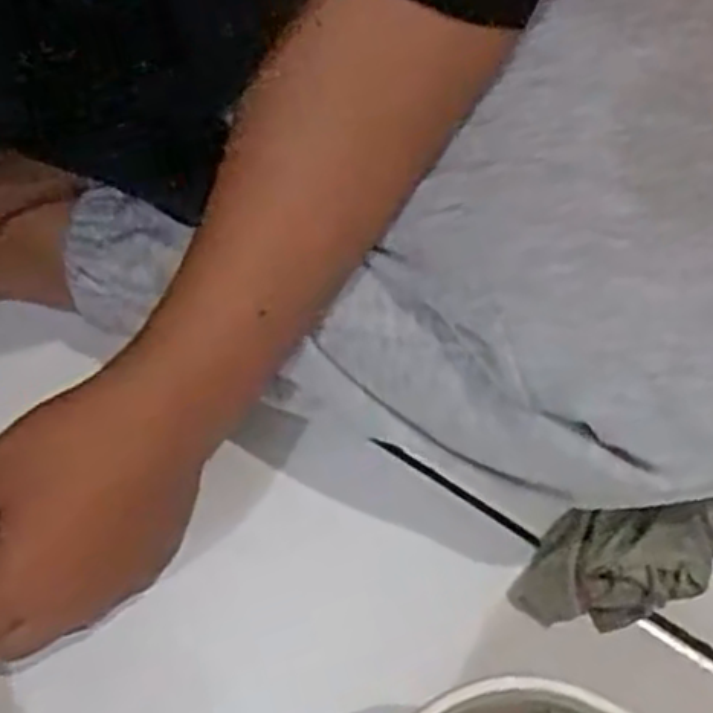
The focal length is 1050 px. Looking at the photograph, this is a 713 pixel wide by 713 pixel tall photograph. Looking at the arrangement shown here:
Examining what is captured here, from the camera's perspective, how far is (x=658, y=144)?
33.1 cm

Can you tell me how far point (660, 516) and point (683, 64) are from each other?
0.606ft

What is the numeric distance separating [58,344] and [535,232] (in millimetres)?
254

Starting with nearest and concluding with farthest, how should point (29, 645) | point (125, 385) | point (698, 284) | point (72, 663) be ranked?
1. point (698, 284)
2. point (125, 385)
3. point (29, 645)
4. point (72, 663)

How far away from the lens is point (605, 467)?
1.131 ft

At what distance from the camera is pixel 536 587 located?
439 mm

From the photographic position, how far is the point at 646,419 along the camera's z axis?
1.082ft

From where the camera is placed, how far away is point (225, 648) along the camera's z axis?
1.505 feet

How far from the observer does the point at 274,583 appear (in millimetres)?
461

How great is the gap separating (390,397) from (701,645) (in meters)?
0.183

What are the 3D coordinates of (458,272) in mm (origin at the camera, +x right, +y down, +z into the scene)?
(33, -27, 342)

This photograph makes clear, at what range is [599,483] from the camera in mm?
361

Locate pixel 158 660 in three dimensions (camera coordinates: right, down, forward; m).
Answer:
(-0.083, 0.128, 0.460)

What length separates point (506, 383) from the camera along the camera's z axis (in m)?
0.339

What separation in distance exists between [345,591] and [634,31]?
0.257m

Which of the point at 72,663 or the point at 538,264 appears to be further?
the point at 72,663

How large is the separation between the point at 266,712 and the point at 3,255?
0.220 meters

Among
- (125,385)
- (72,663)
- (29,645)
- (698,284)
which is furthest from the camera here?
(72,663)

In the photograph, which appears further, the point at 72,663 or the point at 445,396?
the point at 72,663

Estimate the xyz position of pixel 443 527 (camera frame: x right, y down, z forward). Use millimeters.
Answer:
(38, 73, 459)

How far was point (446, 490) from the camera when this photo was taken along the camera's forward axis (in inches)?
18.33

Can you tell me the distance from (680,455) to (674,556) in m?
0.115

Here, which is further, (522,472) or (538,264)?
(522,472)
